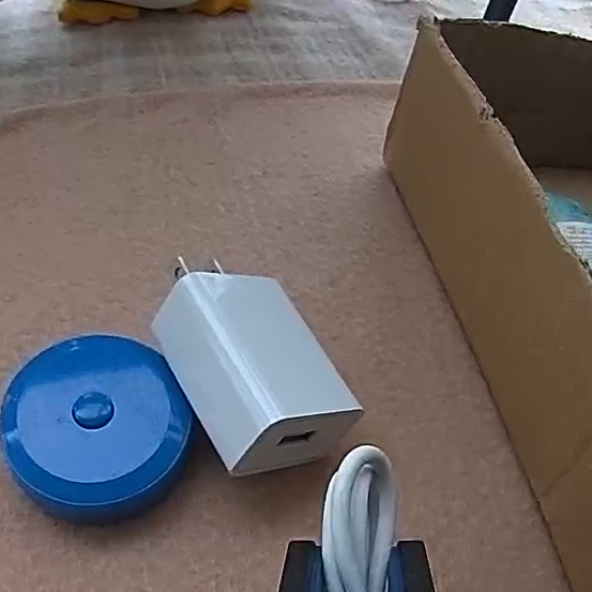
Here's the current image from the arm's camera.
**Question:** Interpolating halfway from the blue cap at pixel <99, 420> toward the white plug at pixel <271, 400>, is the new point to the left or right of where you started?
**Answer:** right

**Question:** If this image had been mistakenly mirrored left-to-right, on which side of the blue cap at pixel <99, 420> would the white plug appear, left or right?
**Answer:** left

